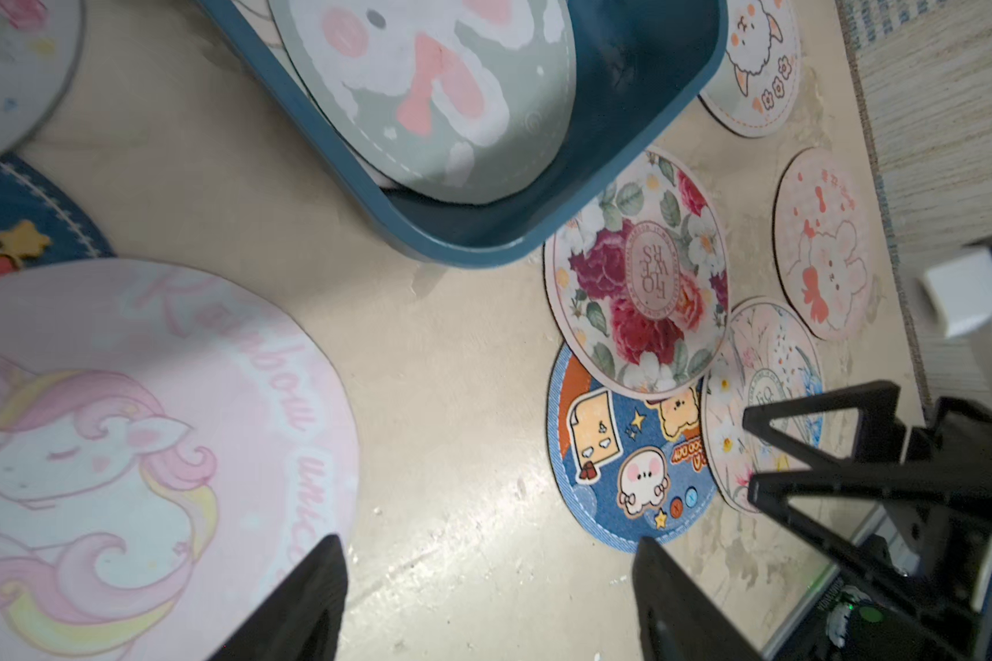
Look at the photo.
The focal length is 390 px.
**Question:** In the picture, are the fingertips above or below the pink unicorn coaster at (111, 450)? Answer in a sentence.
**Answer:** In the picture, the fingertips are below the pink unicorn coaster at (111, 450).

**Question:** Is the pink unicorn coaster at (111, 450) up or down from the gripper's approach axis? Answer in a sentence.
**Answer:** In the end effector's frame, pointing straight at the pink unicorn coaster at (111, 450) requires the gripper to move down.

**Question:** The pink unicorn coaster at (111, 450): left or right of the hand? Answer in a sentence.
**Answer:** From the hand's current position, the pink unicorn coaster at (111, 450) is to the left.

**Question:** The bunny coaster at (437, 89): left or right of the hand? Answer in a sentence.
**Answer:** From the hand's current position, the bunny coaster at (437, 89) is to the left.

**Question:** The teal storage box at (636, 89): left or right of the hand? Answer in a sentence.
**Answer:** From the hand's current position, the teal storage box at (636, 89) is to the right.

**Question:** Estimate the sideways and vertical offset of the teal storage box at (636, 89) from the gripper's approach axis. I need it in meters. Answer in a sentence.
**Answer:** Aligning the claw with the teal storage box at (636, 89) in the tool frame takes 0.09 m to the right and 0.11 m up.

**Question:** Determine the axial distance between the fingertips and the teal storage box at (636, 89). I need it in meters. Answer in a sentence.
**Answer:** In the pointing direction, the distance still to close between the jaws and the teal storage box at (636, 89) is 0.23 m.

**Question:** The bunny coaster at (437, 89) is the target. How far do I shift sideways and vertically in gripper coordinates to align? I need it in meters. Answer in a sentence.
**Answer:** The in-plane displacement from the gripper axis to the bunny coaster at (437, 89) amounts to 0.04 m to the left and 0.11 m up.

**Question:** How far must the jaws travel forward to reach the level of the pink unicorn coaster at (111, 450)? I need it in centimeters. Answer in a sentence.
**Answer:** The gripper's remaining advance to be level with the pink unicorn coaster at (111, 450) is 6 cm.

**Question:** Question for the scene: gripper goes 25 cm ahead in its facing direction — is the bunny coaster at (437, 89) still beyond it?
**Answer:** no

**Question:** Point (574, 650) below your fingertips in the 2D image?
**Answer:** Yes.

